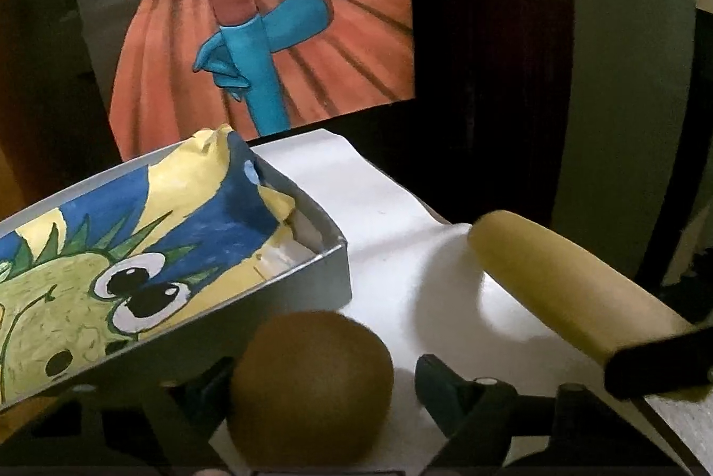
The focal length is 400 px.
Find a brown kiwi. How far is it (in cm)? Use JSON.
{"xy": [310, 387], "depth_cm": 11.4}
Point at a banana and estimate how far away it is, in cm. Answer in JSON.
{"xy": [574, 284], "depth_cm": 11.9}
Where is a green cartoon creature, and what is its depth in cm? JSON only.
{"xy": [74, 294], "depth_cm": 23.3}
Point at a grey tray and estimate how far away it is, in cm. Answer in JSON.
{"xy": [308, 267], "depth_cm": 16.5}
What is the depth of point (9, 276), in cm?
27.1
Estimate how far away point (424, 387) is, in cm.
13.2
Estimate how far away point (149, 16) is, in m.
0.477
